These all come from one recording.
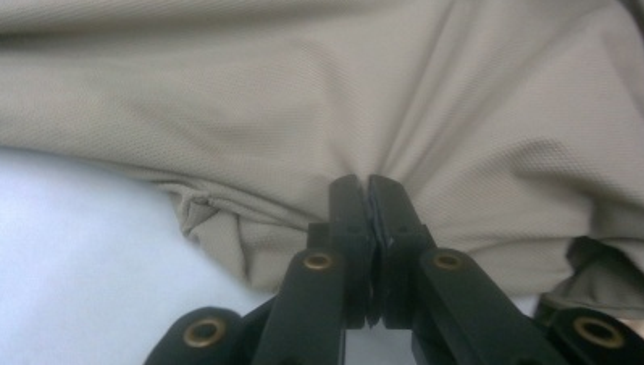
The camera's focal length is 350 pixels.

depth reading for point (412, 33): 13.4 centimeters.
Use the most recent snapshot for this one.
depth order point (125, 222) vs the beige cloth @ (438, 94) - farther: The beige cloth @ (438, 94).
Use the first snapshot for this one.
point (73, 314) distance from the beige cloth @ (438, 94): 12.9 centimeters.
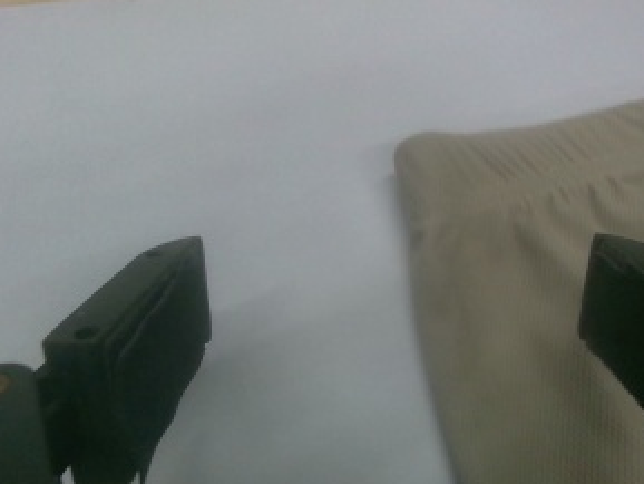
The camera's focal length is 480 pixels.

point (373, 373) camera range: 11.2 centimeters.
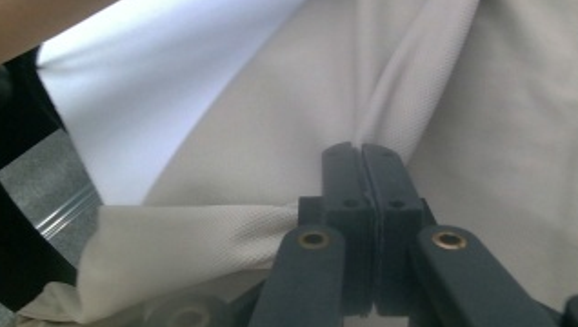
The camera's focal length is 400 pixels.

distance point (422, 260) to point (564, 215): 9.8 centimeters.
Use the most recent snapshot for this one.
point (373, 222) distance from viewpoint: 8.0 centimeters.
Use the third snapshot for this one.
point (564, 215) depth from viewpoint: 13.1 centimeters.
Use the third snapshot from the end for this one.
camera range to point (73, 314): 9.2 centimeters.
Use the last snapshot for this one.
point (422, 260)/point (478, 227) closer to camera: Point (422, 260).
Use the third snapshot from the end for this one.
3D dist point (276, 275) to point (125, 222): 4.6 centimeters.
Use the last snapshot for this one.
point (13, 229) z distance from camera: 39.6 centimeters.
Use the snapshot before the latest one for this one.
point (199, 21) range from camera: 16.9 centimeters.
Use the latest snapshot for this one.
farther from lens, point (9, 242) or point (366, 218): Point (9, 242).
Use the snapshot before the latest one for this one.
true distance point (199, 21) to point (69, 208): 8.3 centimeters.
